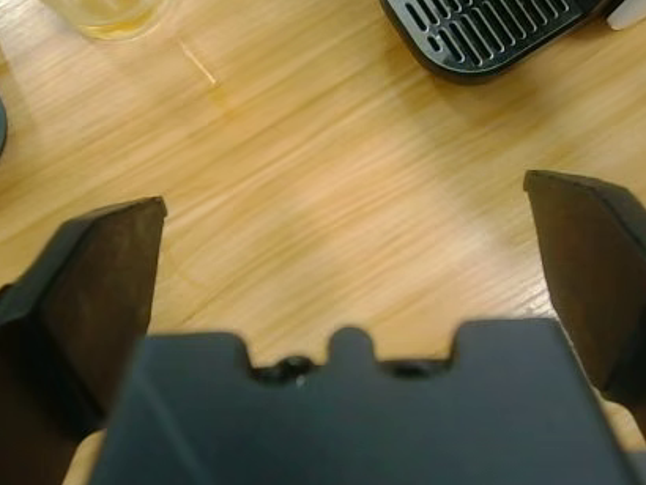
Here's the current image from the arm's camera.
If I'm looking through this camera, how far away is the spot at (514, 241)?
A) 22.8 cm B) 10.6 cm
A
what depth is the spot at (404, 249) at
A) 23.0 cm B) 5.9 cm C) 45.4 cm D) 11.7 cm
A
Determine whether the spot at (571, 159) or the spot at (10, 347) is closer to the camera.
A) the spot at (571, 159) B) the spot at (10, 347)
B
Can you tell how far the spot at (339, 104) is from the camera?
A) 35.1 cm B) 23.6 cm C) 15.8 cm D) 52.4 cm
B
